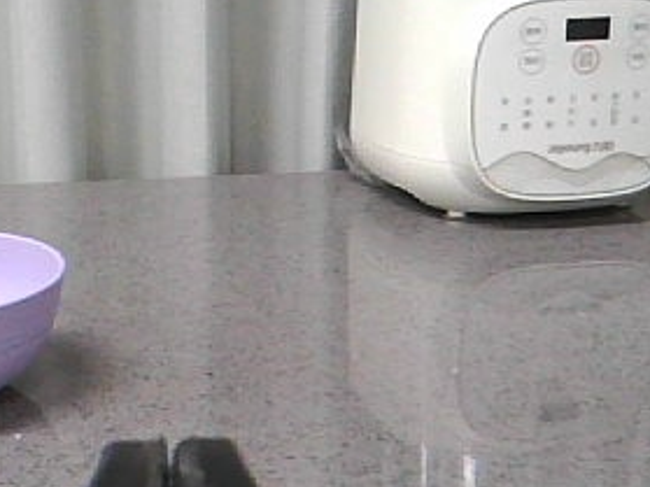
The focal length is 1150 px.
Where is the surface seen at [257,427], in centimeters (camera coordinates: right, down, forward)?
(-2.8, 7.7, 48.0)

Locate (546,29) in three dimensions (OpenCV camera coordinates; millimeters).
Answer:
(137, -135, 750)

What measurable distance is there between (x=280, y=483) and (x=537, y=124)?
1.306 feet

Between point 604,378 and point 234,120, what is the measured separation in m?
0.490

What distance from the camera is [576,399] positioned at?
522mm

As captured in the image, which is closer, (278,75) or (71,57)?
(71,57)

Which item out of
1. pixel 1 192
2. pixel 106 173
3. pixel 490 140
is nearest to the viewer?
pixel 490 140

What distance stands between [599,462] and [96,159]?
0.578 metres

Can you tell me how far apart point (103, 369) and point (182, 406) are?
0.185 feet

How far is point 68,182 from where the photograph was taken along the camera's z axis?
0.909 meters

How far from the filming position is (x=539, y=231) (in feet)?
2.567

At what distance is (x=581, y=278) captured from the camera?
27.18 inches

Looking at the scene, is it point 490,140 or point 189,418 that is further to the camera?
point 490,140

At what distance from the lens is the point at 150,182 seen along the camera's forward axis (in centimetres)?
91.3

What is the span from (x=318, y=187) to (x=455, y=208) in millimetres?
133

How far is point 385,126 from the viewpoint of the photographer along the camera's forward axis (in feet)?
2.724

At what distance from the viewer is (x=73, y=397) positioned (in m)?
0.503

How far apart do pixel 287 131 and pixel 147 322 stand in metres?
0.405

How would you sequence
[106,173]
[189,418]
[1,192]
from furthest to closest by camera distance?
[106,173] → [1,192] → [189,418]

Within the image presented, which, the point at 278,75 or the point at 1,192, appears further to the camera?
the point at 278,75

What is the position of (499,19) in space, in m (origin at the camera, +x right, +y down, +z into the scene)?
(0.107, -0.140, 0.742)

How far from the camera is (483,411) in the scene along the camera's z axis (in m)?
0.508

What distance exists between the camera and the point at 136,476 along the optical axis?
0.343 ft
